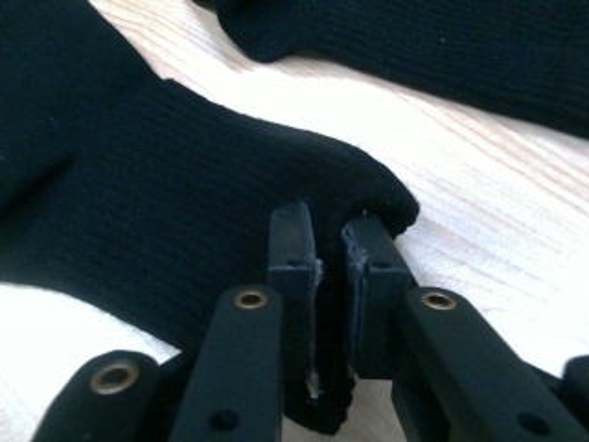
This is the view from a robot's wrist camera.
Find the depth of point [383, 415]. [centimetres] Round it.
Approx. 8 centimeters
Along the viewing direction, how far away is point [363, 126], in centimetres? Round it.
Approx. 13 centimeters
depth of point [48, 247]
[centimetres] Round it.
Approx. 10 centimeters
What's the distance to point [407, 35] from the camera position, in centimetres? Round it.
Approx. 14 centimeters
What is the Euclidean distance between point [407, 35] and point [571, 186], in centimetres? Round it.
Approx. 7 centimeters
